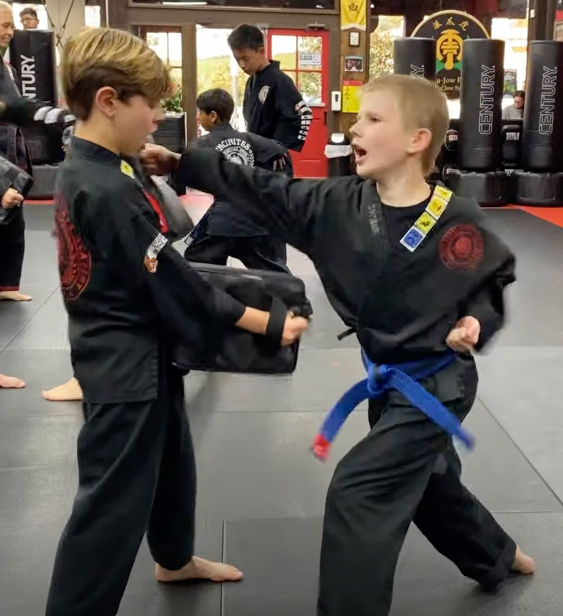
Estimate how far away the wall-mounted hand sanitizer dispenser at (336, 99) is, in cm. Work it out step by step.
Edges: (336, 90), (336, 111)
Physical size: about 30.4 cm
Size in the image = 111 - 90 = 21 px
Focal length: about 860 px
Distance = focal length * physical size / size in the image = 860 * 30.4 / 21 = 1245.0 cm
